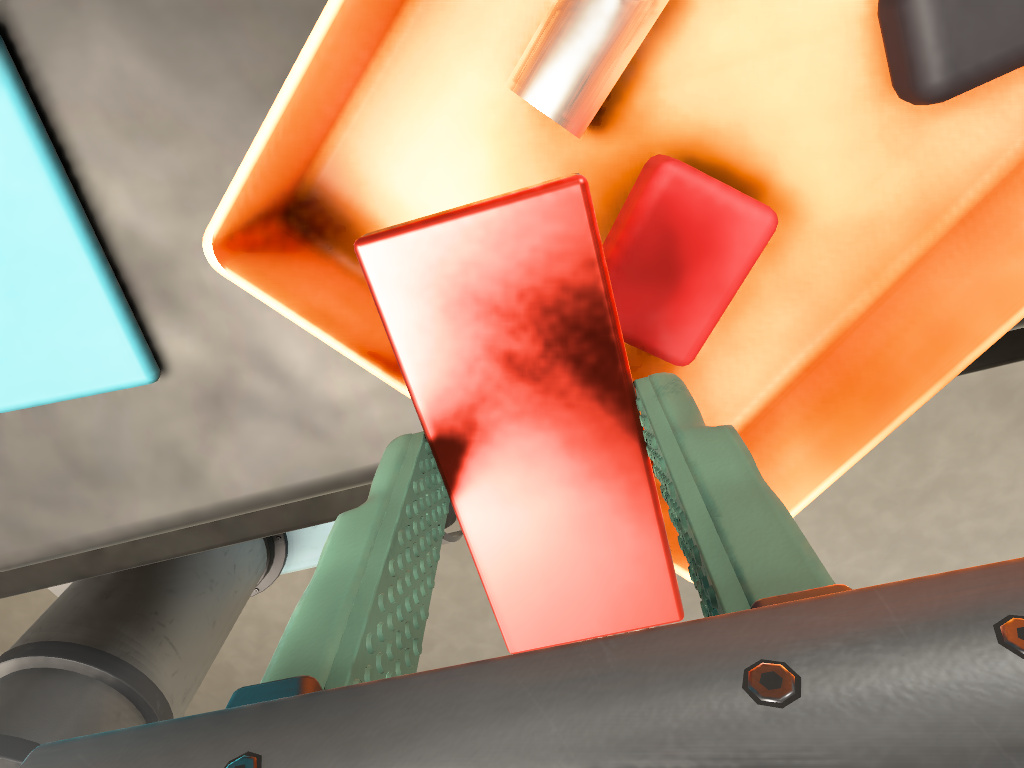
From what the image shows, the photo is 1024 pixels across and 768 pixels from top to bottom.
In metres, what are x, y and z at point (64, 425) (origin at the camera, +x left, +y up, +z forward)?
(0.174, -0.016, 0.243)

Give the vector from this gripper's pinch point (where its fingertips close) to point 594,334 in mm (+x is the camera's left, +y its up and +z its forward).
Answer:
(-12, 24, -17)

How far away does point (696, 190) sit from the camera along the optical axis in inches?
6.82

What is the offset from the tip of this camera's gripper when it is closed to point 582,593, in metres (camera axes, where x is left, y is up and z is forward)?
(-0.012, -0.042, 0.013)

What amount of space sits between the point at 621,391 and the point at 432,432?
0.146 ft

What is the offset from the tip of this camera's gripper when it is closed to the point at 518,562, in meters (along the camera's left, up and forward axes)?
(0.005, -0.032, 0.009)

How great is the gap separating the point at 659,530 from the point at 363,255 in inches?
3.79

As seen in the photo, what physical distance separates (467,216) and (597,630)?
11.5cm

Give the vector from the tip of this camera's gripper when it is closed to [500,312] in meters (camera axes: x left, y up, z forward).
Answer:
(0.009, 0.029, -0.018)

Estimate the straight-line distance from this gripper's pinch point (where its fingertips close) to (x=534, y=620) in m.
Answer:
0.05

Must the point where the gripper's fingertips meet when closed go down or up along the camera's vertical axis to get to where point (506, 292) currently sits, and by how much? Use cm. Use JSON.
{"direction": "up", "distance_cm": 3.3}

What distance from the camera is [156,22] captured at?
186 millimetres

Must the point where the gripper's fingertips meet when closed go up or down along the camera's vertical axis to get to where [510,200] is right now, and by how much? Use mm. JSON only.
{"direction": "up", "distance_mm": 50}

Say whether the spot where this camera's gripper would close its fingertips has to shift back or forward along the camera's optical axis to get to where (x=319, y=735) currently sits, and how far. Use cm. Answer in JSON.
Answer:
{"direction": "back", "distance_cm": 9.0}

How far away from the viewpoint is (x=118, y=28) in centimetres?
18.7

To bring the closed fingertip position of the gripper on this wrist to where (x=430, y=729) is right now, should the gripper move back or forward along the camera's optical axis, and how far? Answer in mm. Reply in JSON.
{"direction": "back", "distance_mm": 93}

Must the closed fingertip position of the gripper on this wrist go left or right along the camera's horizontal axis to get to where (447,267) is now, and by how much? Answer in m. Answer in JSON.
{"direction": "left", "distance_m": 0.020}

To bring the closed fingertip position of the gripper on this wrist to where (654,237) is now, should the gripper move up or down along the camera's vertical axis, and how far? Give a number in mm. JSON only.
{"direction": "up", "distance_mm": 55}

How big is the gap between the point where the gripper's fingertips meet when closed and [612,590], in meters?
0.05

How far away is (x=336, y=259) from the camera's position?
0.21 meters
